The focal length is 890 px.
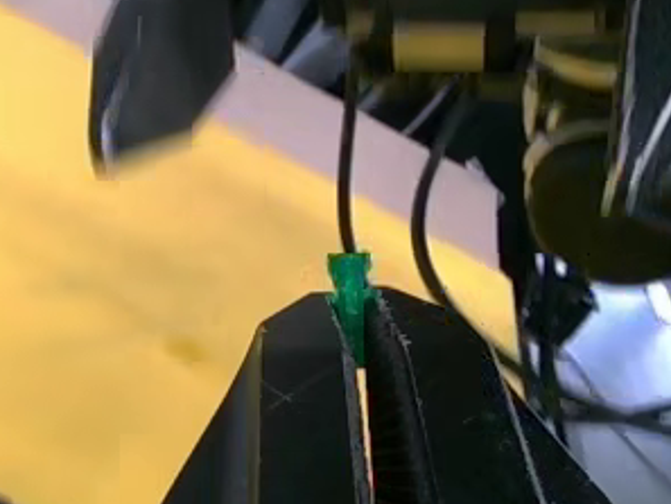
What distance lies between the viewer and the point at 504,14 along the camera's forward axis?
17.7cm

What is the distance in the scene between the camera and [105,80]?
15.0cm

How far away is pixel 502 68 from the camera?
0.609ft

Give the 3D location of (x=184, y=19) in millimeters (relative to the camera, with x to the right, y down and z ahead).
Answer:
(-27, -42, 159)

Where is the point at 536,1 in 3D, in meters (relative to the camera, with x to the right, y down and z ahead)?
(0.039, -0.049, 0.175)

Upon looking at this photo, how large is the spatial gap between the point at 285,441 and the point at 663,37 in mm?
136

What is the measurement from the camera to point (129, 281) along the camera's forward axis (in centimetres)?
37.6

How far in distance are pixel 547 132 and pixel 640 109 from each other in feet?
0.497

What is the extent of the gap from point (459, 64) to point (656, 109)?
40mm

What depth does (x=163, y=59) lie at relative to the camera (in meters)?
0.154

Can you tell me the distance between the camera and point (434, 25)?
7.16 inches

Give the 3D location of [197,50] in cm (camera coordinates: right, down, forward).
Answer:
(-2.6, -3.8, 16.5)

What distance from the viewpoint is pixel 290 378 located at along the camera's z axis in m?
0.075

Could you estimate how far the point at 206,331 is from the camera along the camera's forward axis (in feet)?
1.227

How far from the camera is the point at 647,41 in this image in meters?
0.173
